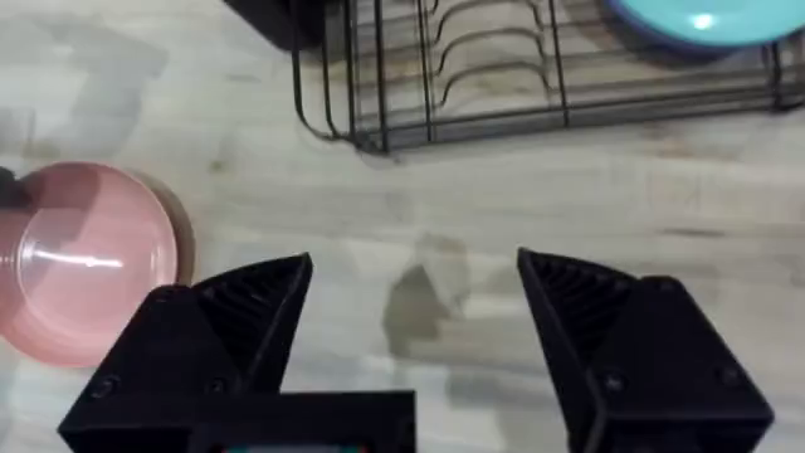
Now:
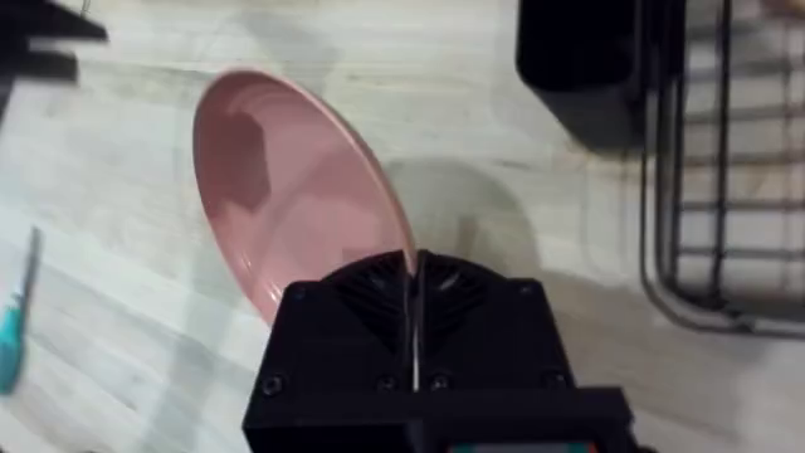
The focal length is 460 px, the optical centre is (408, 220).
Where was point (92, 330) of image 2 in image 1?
out of view
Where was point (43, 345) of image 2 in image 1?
out of view
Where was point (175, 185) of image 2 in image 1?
out of view
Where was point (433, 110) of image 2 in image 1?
[172, 41]
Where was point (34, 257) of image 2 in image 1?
out of view
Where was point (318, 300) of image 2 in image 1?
on the gripper
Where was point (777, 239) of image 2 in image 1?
[417, 101]
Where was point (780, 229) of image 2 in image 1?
[418, 94]
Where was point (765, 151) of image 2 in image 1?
[404, 44]
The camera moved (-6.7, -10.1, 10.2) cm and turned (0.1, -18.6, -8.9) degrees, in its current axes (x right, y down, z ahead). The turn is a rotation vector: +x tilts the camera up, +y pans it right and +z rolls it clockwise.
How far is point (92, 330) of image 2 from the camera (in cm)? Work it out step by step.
Same point in image 1: out of view, so can't triangulate
Depth ~ 52.5 cm
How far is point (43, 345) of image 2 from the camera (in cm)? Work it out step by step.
Same point in image 1: out of view, so can't triangulate
Depth ~ 55.8 cm
